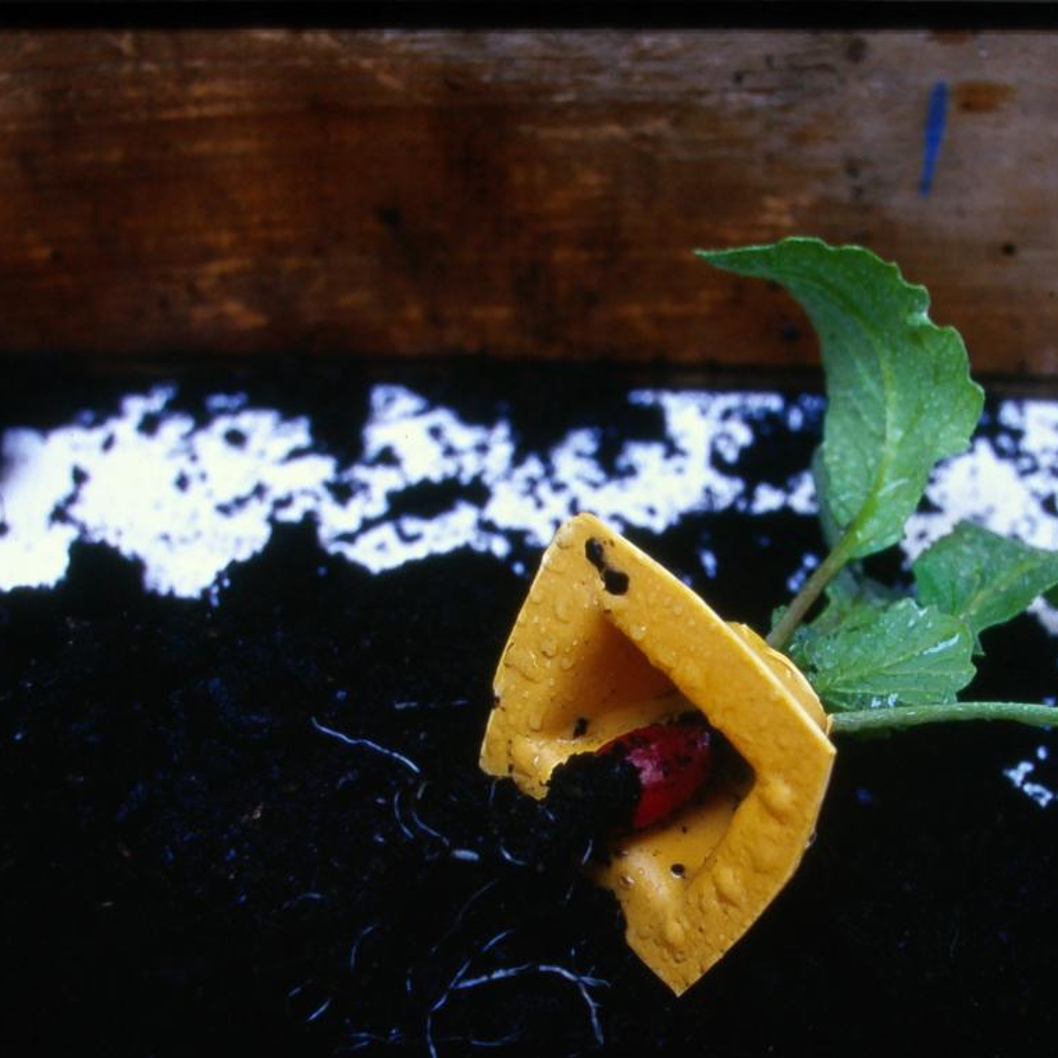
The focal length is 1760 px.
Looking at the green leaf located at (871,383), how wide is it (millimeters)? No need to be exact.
23
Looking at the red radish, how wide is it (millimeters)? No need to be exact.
17
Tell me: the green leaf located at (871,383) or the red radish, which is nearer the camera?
red radish
